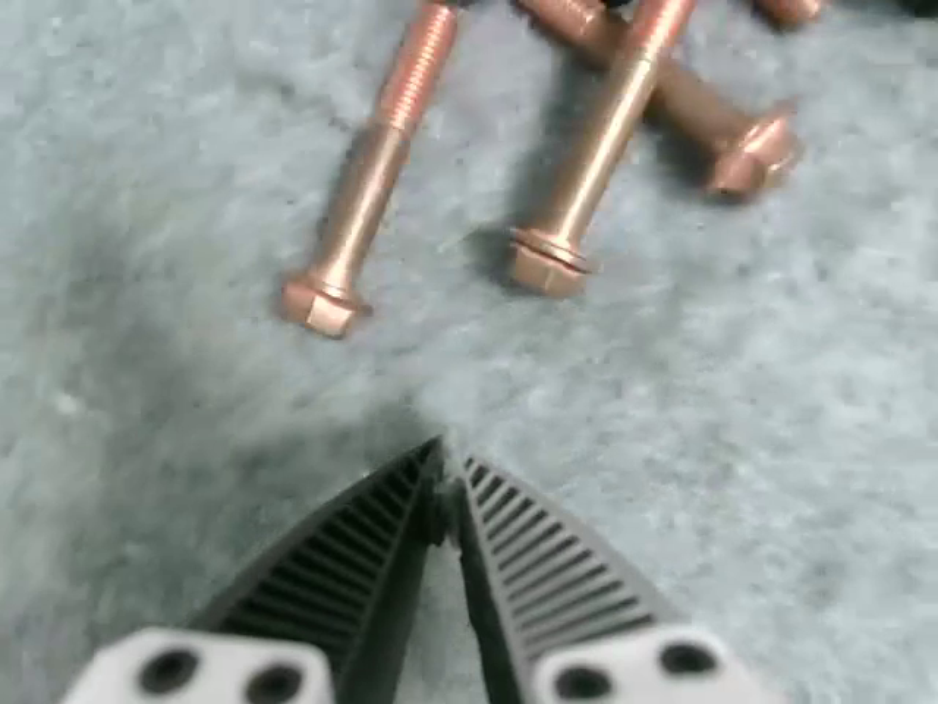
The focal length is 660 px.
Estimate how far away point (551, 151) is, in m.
0.133
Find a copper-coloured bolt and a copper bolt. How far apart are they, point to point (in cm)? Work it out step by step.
Copper-coloured bolt: pixel (551, 267), depth ≈ 12.4 cm
Copper bolt: pixel (324, 301), depth ≈ 13.3 cm
Difference in the image plane ≈ 4.5 cm
Depth difference = 13.3 − 12.4 = 0.9 cm
Straight-line distance = √(difference in the image plane² + depth difference²) = √(4.5² + 0.9²) = 4.6 cm
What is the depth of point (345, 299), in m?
0.134
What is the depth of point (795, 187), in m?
0.124
